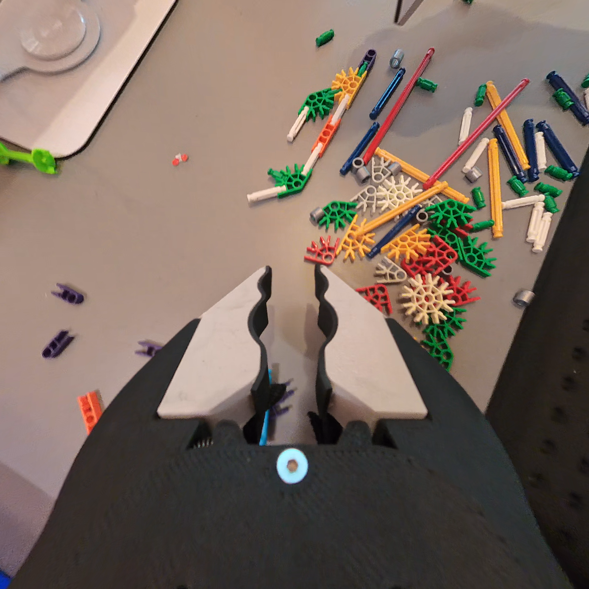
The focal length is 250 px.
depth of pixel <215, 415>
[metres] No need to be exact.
0.06 m
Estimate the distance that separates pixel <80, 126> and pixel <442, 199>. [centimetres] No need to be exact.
33 cm
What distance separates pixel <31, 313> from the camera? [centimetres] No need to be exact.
20 cm
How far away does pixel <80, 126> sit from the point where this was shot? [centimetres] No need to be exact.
23 cm
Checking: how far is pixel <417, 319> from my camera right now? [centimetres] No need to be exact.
18 cm
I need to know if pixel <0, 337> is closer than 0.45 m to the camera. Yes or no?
yes
